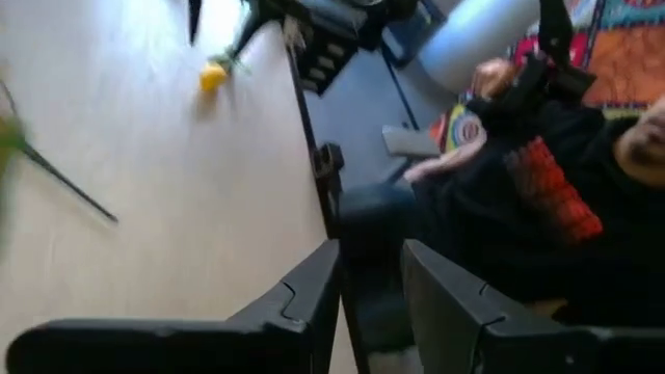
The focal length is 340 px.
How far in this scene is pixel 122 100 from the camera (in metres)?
0.42

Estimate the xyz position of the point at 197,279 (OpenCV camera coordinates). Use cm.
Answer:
(-14.9, 9.7, 36.2)

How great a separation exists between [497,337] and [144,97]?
0.49 m

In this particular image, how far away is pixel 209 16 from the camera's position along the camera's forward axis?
600mm

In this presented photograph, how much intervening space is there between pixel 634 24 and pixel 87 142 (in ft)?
6.20

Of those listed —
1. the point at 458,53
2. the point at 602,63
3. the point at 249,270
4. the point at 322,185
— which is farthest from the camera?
the point at 458,53

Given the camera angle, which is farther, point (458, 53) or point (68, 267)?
point (458, 53)

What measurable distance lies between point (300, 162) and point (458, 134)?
1.82m

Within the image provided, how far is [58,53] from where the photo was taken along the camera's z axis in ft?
1.31

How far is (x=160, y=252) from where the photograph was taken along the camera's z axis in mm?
353

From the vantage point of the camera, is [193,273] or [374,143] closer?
[193,273]

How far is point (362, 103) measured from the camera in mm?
2424

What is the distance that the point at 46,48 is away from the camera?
15.48 inches

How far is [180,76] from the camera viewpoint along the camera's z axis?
0.49 m

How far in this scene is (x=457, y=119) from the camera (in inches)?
86.10

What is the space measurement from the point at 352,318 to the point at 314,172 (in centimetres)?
23.1

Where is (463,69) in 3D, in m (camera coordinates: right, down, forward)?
(1.156, -1.092, 3.012)

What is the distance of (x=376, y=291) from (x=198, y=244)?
0.871ft

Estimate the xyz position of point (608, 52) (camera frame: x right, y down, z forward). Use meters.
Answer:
(1.172, -0.592, 1.429)

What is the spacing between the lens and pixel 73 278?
0.979 feet

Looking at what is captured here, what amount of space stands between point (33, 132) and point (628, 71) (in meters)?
1.92

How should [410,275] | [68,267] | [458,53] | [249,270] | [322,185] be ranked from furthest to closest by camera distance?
[458,53], [322,185], [249,270], [68,267], [410,275]
